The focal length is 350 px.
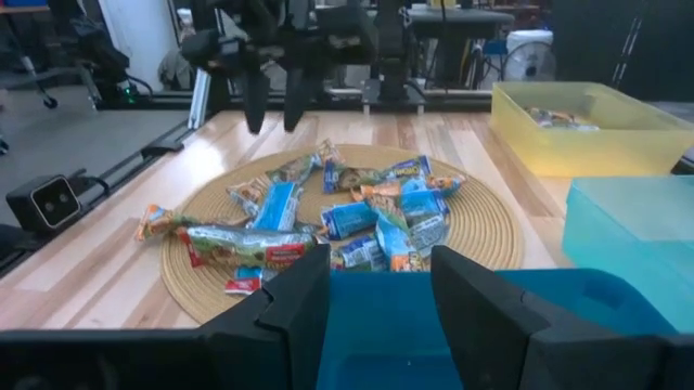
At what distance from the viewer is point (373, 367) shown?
0.23 m

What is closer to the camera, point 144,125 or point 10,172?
point 144,125

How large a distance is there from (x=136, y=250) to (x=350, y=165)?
28.0 cm

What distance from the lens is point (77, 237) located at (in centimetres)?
36.1

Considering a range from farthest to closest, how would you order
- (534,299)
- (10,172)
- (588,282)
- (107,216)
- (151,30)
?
(151,30) > (10,172) > (107,216) > (588,282) > (534,299)

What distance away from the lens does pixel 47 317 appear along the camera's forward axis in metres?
0.27

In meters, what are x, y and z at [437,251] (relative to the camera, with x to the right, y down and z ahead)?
(0.025, 0.016, 0.100)

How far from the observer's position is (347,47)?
12.98 inches

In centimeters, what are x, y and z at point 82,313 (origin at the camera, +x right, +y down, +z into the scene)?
(-21.0, 9.3, 27.5)

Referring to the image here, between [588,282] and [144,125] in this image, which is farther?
[144,125]

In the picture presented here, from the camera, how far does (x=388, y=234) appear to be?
29.1 cm

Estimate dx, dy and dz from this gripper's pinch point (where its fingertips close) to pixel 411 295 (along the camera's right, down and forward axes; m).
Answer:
(0.030, 0.045, 0.115)

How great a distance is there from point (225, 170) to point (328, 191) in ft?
0.54

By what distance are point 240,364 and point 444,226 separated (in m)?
0.29

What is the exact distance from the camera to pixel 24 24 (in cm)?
313.0

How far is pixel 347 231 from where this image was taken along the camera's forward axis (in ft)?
1.15

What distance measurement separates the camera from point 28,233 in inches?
14.12

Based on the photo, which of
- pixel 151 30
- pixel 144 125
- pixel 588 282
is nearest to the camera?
pixel 588 282

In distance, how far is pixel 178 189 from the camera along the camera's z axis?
449 mm

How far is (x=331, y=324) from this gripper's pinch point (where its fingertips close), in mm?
136

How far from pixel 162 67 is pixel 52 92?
42.27 inches

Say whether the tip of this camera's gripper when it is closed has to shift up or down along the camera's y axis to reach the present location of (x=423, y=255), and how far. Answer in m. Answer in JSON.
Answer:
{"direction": "down", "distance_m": 0.033}

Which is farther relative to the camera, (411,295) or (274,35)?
(274,35)

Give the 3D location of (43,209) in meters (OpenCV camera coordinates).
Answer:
(-0.305, 0.013, 0.349)

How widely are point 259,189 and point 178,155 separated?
0.23 metres

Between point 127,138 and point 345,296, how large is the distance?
0.57m

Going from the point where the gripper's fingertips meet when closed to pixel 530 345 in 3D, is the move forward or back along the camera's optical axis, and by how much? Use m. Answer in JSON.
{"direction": "back", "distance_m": 0.052}
